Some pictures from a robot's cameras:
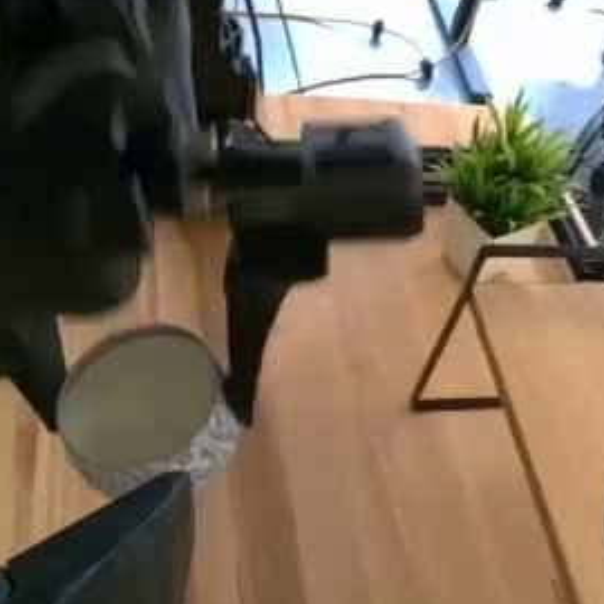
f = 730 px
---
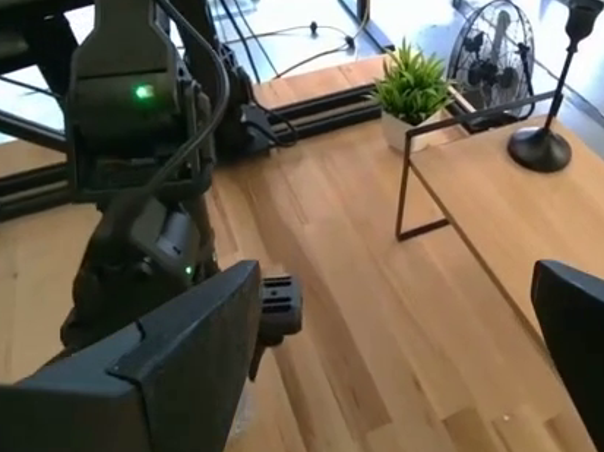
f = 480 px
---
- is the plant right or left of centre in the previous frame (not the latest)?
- right
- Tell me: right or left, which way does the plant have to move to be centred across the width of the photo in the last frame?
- left
